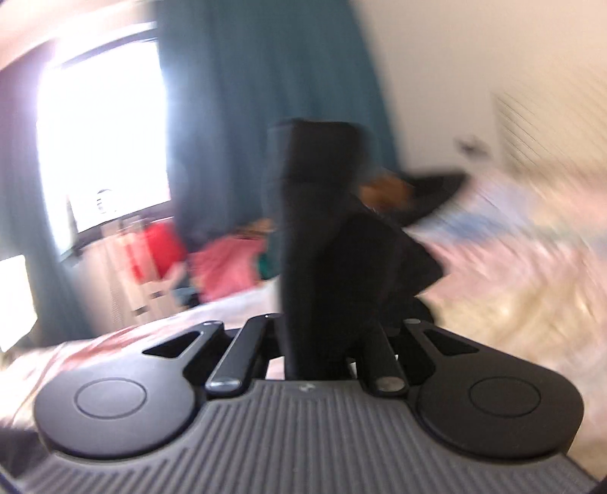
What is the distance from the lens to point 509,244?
577 mm

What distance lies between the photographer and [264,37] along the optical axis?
1549 mm

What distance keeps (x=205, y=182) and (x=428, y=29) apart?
165.1 centimetres

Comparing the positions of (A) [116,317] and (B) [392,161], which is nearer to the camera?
(A) [116,317]

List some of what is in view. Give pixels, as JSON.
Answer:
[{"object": "trousers", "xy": [315, 213]}]

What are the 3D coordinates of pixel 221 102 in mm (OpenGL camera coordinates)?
(-534, 822, -1530)

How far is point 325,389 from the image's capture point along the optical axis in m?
0.057

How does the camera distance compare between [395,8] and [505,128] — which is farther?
[395,8]

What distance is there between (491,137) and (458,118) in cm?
26.1

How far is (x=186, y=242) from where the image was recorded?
1494mm

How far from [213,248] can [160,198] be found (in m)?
0.527

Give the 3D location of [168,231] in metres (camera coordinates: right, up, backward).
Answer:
(-0.668, 0.026, -1.234)

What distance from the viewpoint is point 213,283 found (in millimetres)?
1301

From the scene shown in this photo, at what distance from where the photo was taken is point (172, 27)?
134.5 centimetres

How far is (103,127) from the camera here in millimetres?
1427

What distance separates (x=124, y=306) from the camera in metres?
1.505

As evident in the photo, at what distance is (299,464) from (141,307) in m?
1.500

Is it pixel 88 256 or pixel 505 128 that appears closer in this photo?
pixel 505 128
